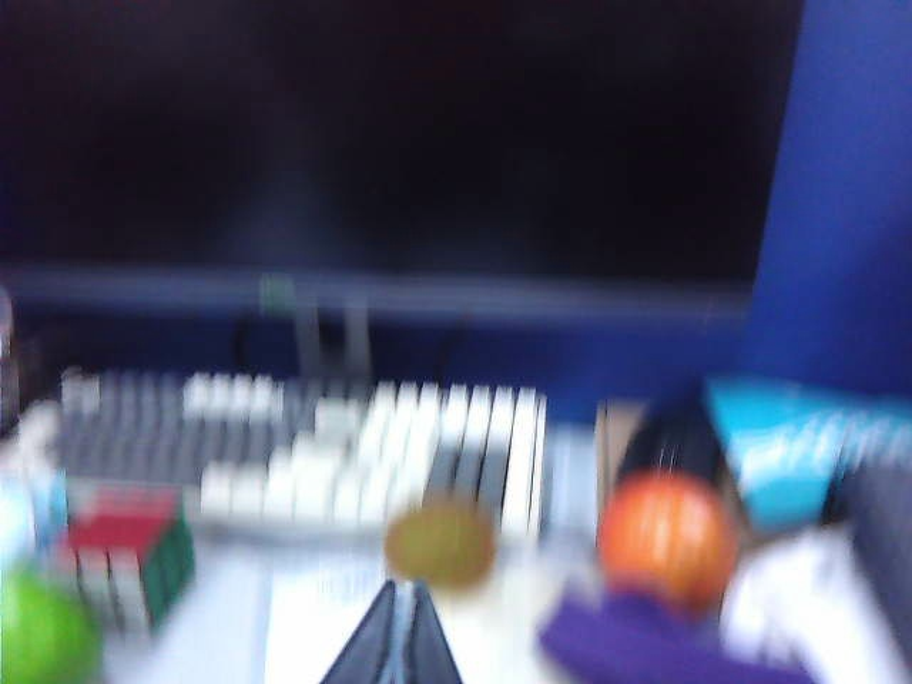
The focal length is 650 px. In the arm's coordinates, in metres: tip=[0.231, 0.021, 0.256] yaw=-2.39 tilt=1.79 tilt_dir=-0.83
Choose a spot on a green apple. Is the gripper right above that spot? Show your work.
Green apple: at (49, 637)
Where the gripper would land: below the picture
Gap right in the picture ≈ -0.206 m
Gap up in the picture ≈ 0.175 m
Picture right, in the arm's axes = (cos(yaw), sin(yaw)) = (cos(-2.39), sin(-2.39)) = (-0.731, -0.683)
Picture up, in the arm's axes = (-sin(yaw), cos(yaw)) = (0.683, -0.731)
Move = gap right × picture right + gap up × picture up = -0.206 × (-0.731, -0.683) + 0.175 × (0.683, -0.731) = (0.270, 0.013) m
Goal = tip + move = (0.231, 0.021) + (0.270, 0.013) = (0.501, 0.034) m
Distance to move = √(0.270² + 0.013²) = 0.270 m
Lined up (within 0.02 m)? 0.270 ≥ 0.02, so no
